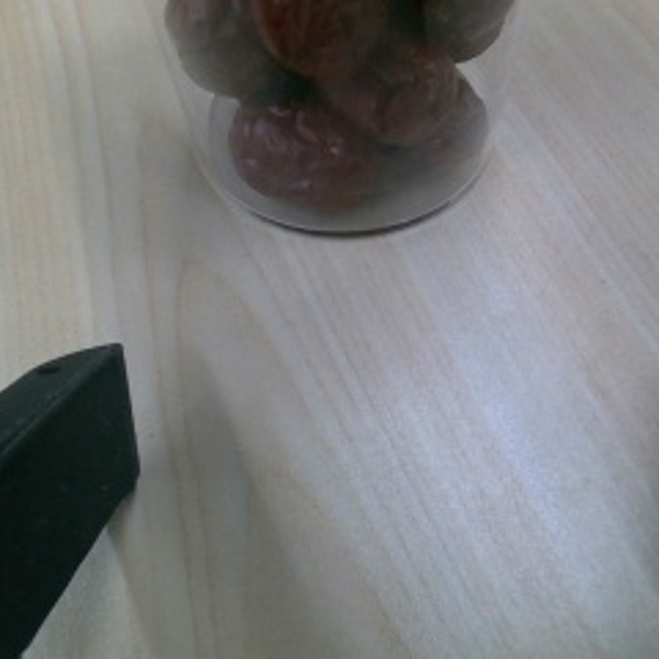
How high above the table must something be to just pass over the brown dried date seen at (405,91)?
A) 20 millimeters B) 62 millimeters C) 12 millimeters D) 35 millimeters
D)
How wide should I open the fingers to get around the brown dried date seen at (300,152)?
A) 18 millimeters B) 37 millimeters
A)
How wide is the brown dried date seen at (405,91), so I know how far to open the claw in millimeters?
18 millimeters.
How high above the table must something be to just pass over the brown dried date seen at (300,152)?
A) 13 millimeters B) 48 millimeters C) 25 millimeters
C)
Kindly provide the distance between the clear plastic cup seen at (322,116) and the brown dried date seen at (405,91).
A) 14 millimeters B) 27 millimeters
A)
